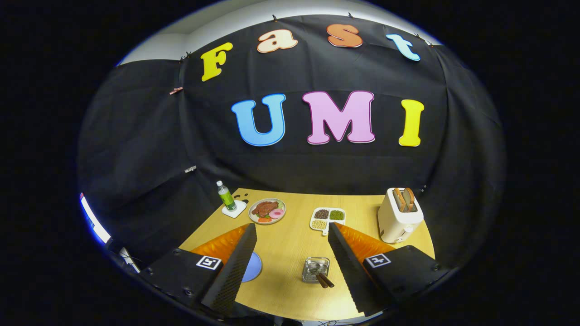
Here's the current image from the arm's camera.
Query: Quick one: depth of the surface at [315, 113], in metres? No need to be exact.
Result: approx. 0.70 metres
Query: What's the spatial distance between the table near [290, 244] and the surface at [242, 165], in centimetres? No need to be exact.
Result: approx. 67 centimetres
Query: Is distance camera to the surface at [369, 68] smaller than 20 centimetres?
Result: no
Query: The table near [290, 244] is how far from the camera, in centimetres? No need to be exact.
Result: approx. 53 centimetres
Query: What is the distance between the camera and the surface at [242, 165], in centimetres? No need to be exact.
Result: approx. 97 centimetres
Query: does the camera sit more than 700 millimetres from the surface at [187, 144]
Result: yes
